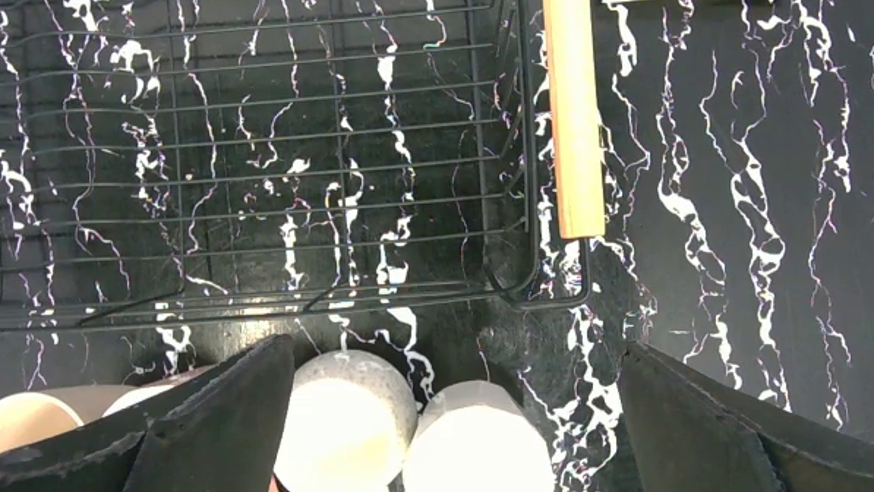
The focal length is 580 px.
how far from the white mug at 350,426 are the gripper tips right now -> around 218 millimeters
